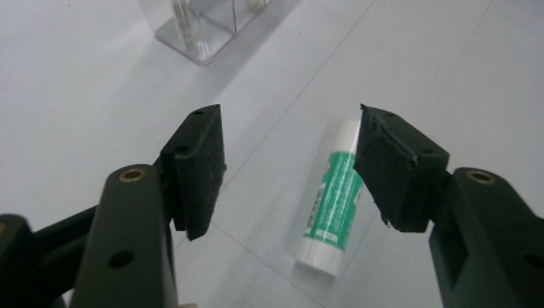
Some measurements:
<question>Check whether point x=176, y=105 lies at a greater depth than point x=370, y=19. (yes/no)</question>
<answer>No</answer>
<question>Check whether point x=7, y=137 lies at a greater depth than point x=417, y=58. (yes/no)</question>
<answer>No</answer>
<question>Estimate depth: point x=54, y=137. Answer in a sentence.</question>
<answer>The estimated depth of point x=54, y=137 from the camera is 7.7 inches.</answer>
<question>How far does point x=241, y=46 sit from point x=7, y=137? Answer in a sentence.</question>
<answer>The segment joining point x=7, y=137 and point x=241, y=46 has a length of 7.3 inches.</answer>
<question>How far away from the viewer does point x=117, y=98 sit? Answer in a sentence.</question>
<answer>In camera coordinates, point x=117, y=98 has a depth of 8.3 inches.</answer>
